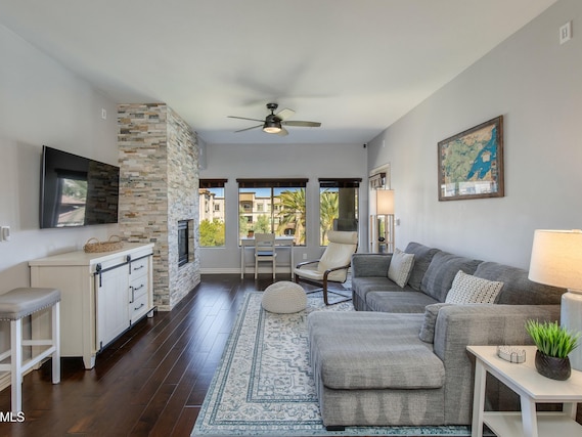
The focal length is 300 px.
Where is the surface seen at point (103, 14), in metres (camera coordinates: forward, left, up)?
(2.17, 1.37, 1.49)

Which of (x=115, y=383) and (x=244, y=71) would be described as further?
(x=244, y=71)

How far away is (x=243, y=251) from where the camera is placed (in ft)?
20.6

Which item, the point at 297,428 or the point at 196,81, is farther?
the point at 196,81

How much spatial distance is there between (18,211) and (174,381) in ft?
6.16

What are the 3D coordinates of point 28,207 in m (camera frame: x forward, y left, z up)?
(2.50, 2.24, 0.10)

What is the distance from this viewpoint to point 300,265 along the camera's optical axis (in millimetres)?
4984

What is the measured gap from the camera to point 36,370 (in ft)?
8.13

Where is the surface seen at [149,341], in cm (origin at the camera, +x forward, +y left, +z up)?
(309, 146, -127)

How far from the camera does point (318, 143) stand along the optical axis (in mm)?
6555

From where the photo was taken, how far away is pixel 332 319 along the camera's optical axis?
92.6 inches

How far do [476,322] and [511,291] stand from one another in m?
0.63

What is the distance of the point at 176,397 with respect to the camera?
6.99ft

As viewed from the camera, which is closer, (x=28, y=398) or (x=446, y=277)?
(x=28, y=398)

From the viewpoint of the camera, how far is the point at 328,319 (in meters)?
2.36

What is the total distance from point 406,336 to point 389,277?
1905mm

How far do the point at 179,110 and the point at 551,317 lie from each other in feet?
14.5

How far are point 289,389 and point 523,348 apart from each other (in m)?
1.48

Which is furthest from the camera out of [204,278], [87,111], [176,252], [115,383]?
[204,278]

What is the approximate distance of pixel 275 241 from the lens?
6191mm

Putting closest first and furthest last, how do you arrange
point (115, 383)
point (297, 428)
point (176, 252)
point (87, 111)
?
point (297, 428) < point (115, 383) < point (87, 111) < point (176, 252)

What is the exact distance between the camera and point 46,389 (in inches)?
87.0

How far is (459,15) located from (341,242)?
336 centimetres
